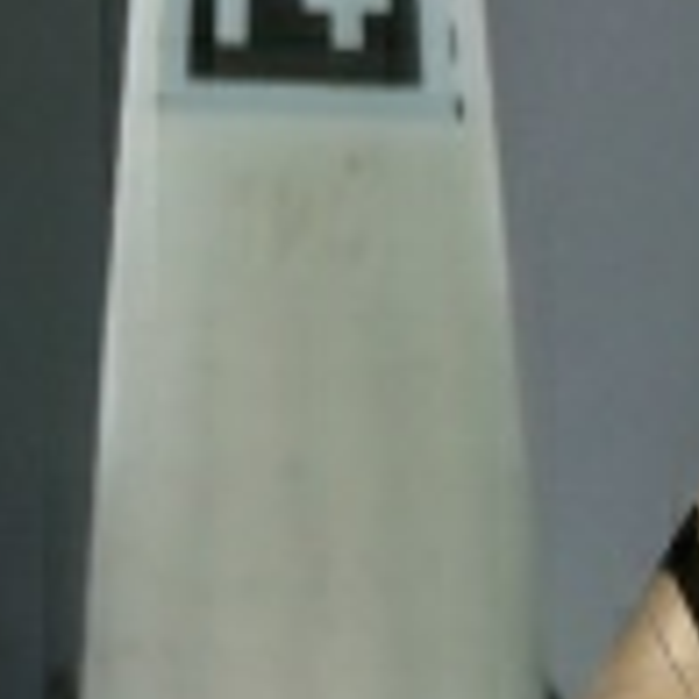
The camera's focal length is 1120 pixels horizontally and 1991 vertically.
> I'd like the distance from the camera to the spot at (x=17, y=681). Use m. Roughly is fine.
The camera is 0.42 m from the spot at (x=17, y=681).
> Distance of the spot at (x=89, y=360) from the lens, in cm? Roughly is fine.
I'd estimate 33 cm.
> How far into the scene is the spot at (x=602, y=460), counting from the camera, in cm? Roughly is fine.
It's about 38 cm away.
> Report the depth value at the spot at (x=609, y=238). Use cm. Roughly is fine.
That's 33 cm.
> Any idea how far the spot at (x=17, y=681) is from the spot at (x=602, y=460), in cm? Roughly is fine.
I'd say 21 cm.
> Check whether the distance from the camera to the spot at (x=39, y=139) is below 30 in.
yes
